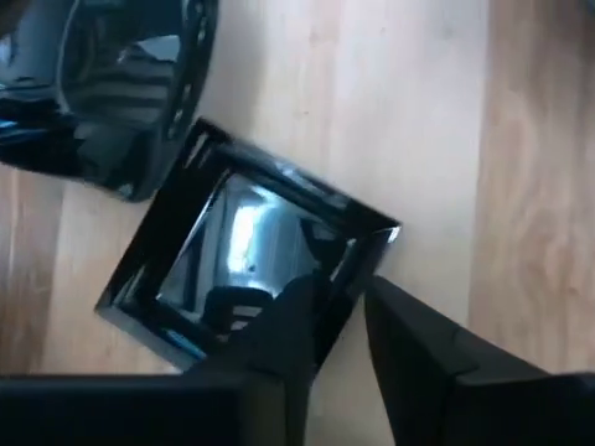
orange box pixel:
Not visible
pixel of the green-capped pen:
Not visible
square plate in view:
Yes
